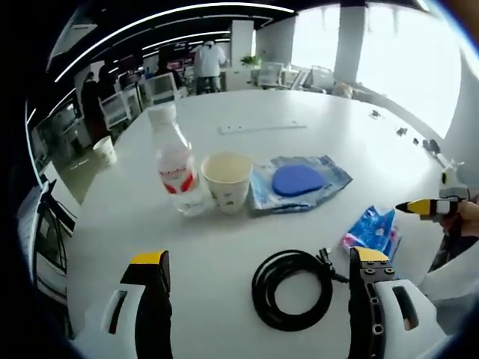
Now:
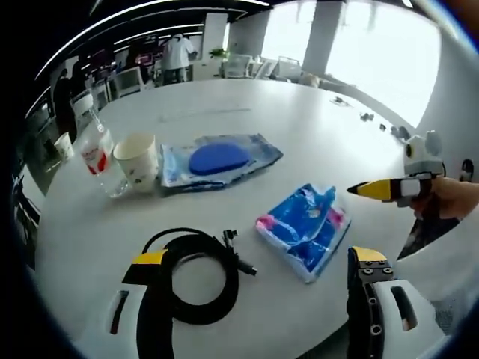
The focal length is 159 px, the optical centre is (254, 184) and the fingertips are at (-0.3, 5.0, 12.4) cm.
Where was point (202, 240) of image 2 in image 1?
[304, 259]
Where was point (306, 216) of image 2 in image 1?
[374, 234]
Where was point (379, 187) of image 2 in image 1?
[422, 205]
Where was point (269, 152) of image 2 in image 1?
[340, 175]
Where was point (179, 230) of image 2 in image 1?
[286, 252]
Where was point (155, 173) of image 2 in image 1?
[245, 195]
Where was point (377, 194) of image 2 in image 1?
[420, 211]
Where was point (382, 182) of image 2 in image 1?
[425, 201]
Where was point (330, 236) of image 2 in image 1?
[389, 251]
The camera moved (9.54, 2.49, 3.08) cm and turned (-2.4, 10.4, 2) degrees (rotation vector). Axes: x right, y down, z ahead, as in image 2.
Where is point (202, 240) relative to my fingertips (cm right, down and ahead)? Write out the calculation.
Match in image 1: (304, 259)
Lens distortion: too large to triangulate
Depth by eye ≈ 17.6 cm
Right of the camera ≈ -6.3 cm
Down from the camera ≈ 6.8 cm
From the fingertips = (right, down, depth) - fingertips = (-6.3, 6.8, 17.6) - (-0.3, 5.0, 12.4) = (-6.0, 1.8, 5.2) cm
Would closing now pinch that exact spot? no
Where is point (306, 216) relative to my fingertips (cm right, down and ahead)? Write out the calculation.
Match in image 1: (374, 234)
Lens distortion: too large to triangulate
Depth by eye ≈ 21.6 cm
Right of the camera ≈ 7.4 cm
Down from the camera ≈ 4.6 cm
From the fingertips = (right, down, depth) - fingertips = (7.4, 4.6, 21.6) - (-0.3, 5.0, 12.4) = (7.7, -0.4, 9.2) cm
Would closing now pinch that exact spot? no
